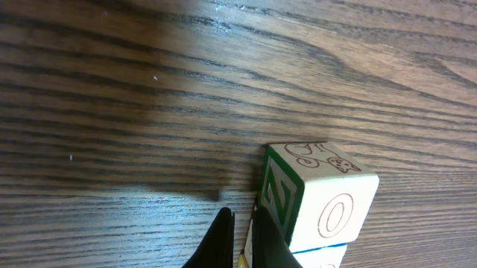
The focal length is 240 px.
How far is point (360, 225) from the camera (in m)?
0.090
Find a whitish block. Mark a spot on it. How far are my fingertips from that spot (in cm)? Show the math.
Where the fingertips would meet: pixel (237, 220), depth ≈ 9.5 cm
Whitish block: pixel (320, 186), depth ≈ 7.6 cm
Ahead = object depth - fingertip depth = 7.6 - 9.5 = -1.9 cm
Right of the fingertips ≈ 2.7 cm
Down from the fingertips ≈ -1.7 cm
Distance = √(ahead² + right² + down²) = √((-1.9)² + 2.7² + (-1.7)²) = 3.7 cm
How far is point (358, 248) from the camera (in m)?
0.152
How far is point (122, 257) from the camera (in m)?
0.101
